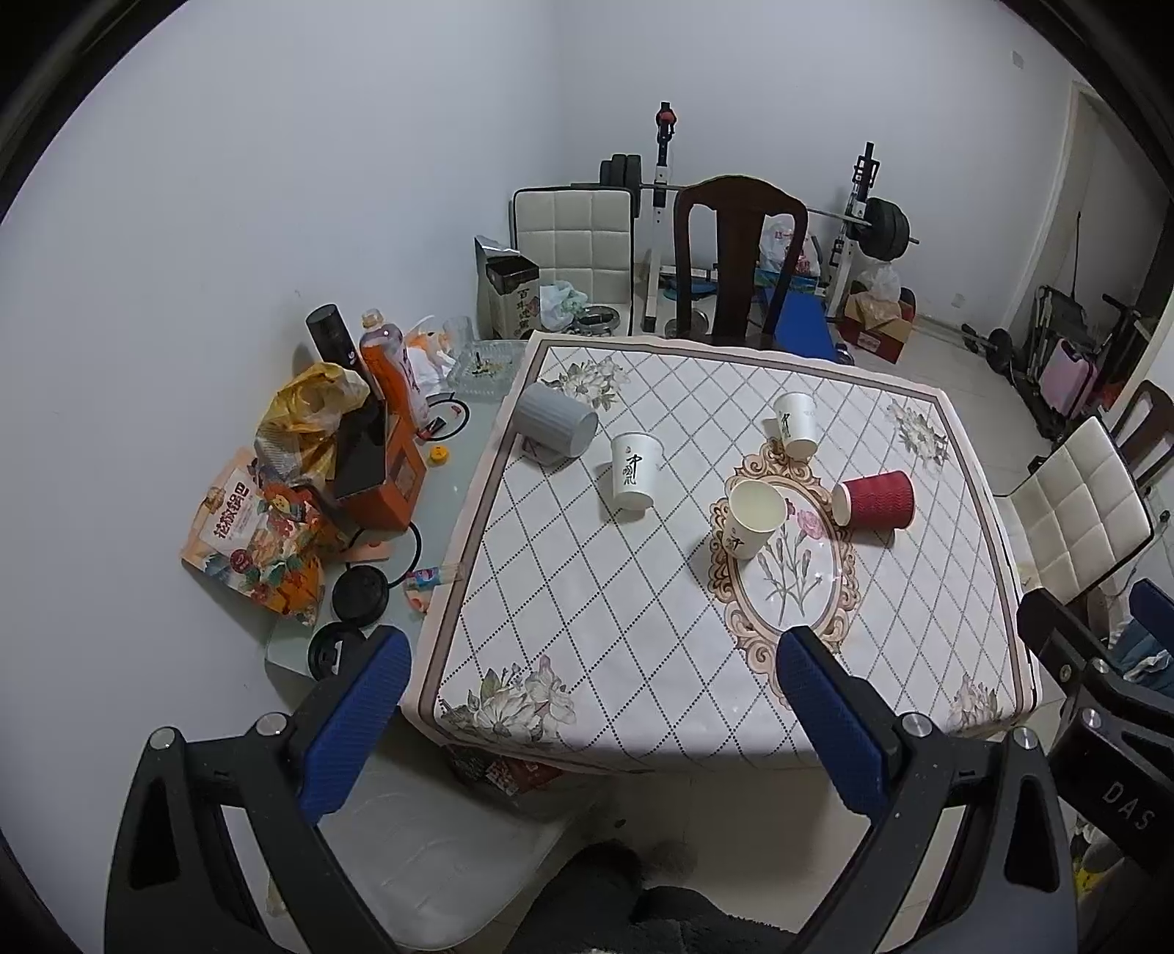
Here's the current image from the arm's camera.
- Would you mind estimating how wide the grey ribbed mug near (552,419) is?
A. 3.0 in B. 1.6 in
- A.
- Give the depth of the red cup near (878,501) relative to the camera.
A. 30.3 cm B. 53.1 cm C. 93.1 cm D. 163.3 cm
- B.
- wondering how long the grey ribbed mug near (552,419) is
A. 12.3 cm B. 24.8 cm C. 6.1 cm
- A.
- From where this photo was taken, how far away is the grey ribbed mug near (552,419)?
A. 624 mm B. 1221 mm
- A.
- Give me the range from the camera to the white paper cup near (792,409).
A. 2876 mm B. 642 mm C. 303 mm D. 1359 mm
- B.
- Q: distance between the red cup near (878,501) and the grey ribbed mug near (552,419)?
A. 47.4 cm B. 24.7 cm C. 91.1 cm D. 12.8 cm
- A.
